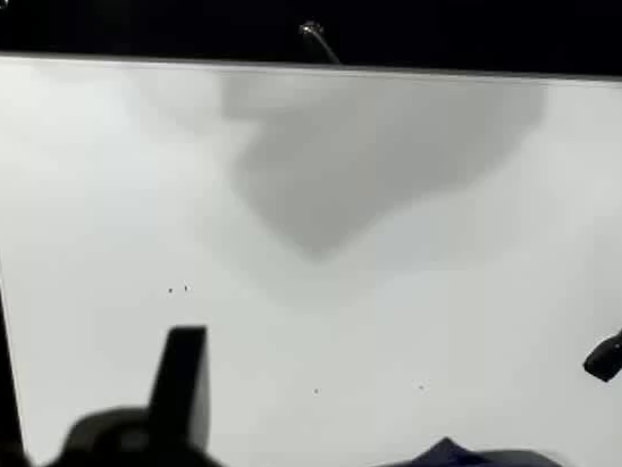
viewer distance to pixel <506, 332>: 0.543 meters
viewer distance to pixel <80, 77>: 0.494 meters
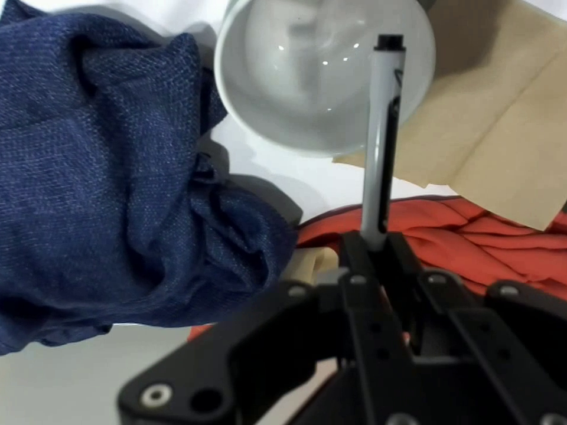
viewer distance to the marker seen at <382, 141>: 0.150 meters
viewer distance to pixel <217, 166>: 0.414 meters
